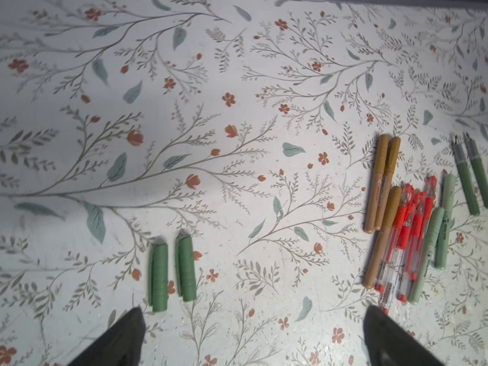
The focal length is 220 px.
Prompt: The golden-brown pen located at column 382, row 143: how far in front of the fingers, along the direction the hand points (centimeters)?
Response: 24.4cm

Prompt: Give the up/down error between the gripper's forward axis and the golden-brown pen located at column 382, row 143, measured in the wrist camera view. I need it in centimeters.
Response: 0.4cm up

Prompt: is the golden-brown pen located at column 382, row 143 left of the jaws
Response: no

